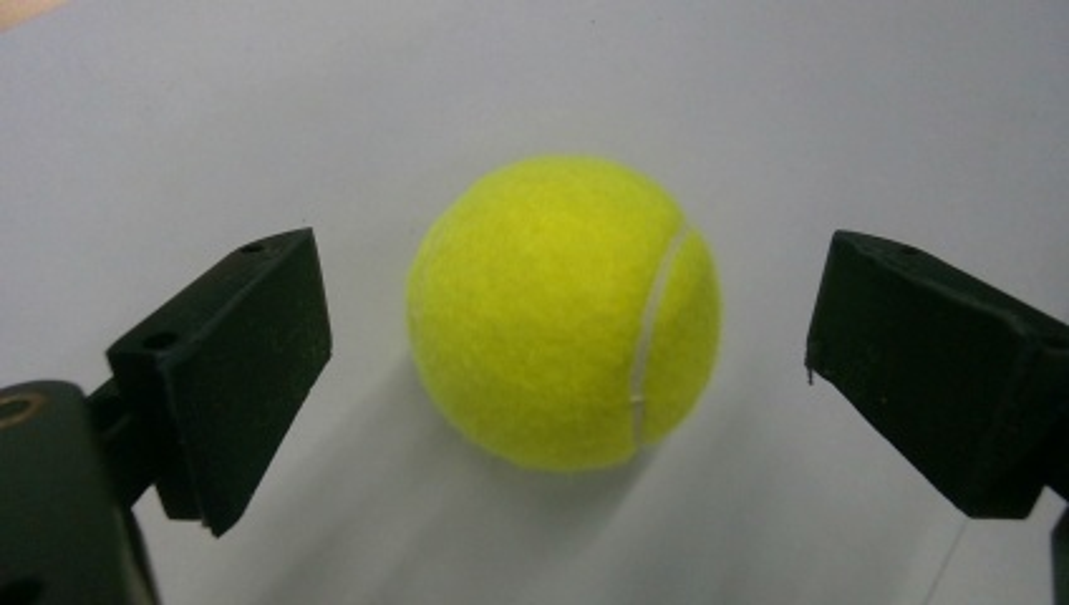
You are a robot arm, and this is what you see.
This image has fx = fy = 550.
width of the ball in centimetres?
Approximately 5.9 centimeters

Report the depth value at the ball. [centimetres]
Approximately 8.8 centimeters

